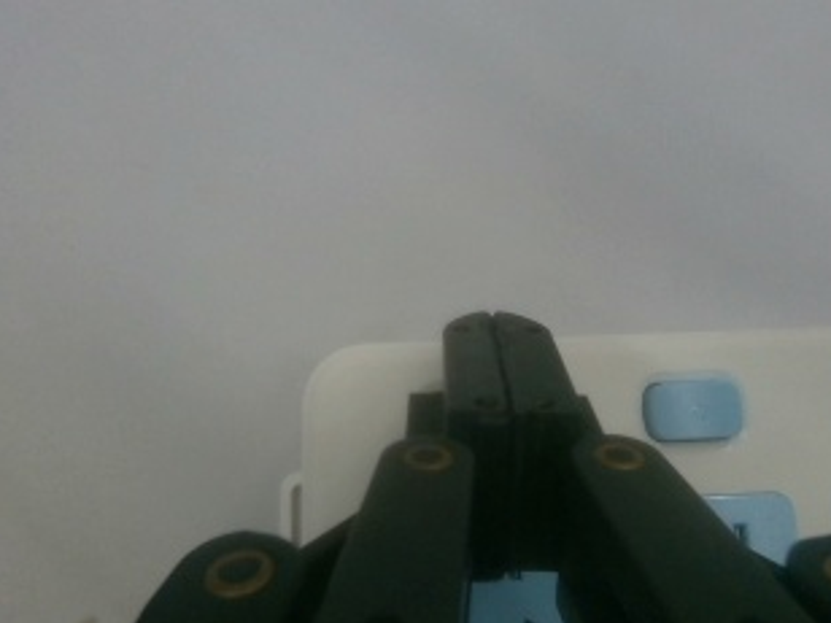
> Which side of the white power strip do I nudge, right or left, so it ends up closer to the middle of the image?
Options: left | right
right
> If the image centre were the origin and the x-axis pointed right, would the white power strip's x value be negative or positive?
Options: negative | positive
positive
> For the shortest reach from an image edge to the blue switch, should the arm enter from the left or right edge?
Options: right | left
right
